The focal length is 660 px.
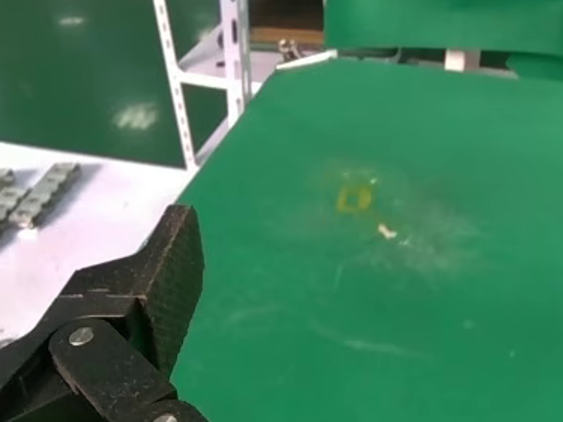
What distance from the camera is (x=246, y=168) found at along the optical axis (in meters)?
0.717

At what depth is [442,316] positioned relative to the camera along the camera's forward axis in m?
0.544

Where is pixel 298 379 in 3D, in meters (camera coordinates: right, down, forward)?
(0.014, 0.127, 0.504)

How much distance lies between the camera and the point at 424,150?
73.2cm

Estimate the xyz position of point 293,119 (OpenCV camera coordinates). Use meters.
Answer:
(0.016, -0.111, 0.790)

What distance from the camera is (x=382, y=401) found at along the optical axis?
48.5 centimetres

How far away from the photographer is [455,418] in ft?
1.543

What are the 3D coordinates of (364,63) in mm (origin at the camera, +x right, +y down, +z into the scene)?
(116, -205, 893)

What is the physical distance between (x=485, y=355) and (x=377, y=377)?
90mm

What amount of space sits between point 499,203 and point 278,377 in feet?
1.001

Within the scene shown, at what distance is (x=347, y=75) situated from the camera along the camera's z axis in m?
0.870

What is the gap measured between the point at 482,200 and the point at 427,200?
5.9 centimetres

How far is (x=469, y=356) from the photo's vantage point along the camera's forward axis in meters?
0.512

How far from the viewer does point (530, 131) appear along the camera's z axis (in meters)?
0.760

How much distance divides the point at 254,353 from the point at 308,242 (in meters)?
0.137

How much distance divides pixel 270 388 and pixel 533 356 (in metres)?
0.209

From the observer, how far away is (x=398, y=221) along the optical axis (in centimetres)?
64.2
